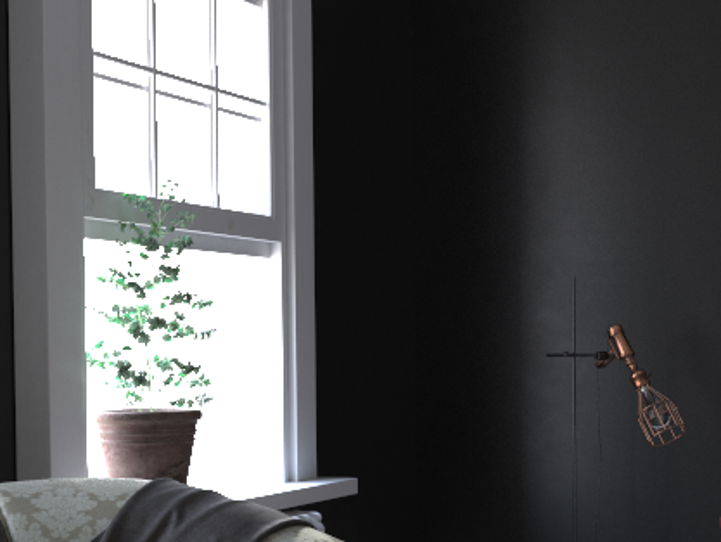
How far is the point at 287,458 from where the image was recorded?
20.8ft

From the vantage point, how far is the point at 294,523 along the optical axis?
148 inches

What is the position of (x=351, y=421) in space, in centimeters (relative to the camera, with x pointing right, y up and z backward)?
(-4, -70, -715)

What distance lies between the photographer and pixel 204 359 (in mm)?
6585

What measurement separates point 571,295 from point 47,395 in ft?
10.9

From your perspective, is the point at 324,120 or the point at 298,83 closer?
the point at 298,83

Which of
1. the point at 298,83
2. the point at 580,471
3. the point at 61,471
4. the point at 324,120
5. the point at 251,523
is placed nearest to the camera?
the point at 251,523

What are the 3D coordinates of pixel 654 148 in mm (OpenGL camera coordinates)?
(1409, 586, -7359)

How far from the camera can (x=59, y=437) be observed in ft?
16.0

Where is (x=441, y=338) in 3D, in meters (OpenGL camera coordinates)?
(0.41, -0.34, -7.78)

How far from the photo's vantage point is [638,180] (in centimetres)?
738

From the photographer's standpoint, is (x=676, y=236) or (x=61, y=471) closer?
(x=61, y=471)

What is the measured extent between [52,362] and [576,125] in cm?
348

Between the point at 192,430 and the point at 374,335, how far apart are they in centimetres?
226

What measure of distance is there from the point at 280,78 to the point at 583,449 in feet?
7.92

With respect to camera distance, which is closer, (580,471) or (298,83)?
(298,83)

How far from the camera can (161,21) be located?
5.64m

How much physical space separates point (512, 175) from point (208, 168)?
7.26 feet

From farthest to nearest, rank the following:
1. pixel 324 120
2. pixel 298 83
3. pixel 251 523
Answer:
pixel 324 120, pixel 298 83, pixel 251 523

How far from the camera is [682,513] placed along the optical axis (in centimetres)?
721

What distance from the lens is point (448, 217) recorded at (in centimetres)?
780

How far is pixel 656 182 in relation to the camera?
7345 millimetres

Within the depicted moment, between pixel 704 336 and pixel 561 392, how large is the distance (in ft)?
2.50
